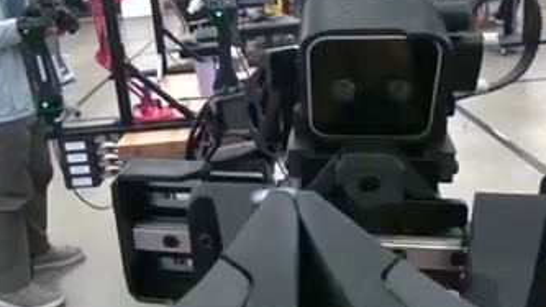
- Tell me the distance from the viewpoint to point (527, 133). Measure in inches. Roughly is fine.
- 147 in
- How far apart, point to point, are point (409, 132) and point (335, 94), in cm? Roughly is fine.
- 3 cm
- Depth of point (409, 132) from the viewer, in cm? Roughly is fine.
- 19 cm
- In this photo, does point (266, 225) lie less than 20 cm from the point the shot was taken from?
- yes
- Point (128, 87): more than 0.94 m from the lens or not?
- yes
